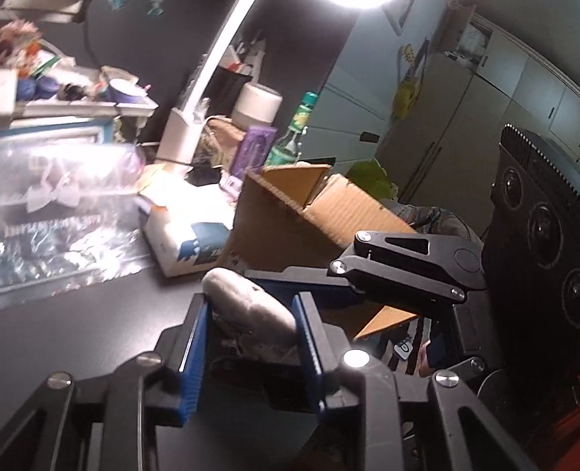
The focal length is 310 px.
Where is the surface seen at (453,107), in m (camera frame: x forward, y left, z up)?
(2.283, -1.488, 1.096)

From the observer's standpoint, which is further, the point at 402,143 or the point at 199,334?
the point at 402,143

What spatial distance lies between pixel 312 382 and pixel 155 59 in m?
0.60

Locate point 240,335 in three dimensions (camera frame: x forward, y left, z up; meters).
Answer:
(0.110, 0.018, -0.037)

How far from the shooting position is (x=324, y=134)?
3.520 feet

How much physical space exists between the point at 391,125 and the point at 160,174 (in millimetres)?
2563

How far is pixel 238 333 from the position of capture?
0.11 metres

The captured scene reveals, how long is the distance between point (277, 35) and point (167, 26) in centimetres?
26.9

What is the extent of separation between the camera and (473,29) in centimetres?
195.8

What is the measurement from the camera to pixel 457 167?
2.41 m

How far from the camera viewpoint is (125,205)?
341mm

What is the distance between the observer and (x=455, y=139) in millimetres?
2356

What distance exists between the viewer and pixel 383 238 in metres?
0.17

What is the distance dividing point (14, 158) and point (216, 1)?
19.90 inches

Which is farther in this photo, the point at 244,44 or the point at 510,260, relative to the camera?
the point at 244,44

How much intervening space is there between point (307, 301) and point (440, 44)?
2964mm

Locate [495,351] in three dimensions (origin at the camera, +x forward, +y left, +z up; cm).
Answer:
(10.6, -9.2, -5.1)

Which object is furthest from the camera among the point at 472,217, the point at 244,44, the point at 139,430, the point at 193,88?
the point at 472,217

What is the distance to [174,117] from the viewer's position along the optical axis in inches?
17.72

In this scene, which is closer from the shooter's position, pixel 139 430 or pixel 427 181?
pixel 139 430

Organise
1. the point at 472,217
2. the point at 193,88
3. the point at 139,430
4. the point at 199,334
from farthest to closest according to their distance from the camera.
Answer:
the point at 472,217 → the point at 193,88 → the point at 199,334 → the point at 139,430

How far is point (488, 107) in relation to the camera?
2128mm

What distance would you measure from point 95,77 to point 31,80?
0.382 ft
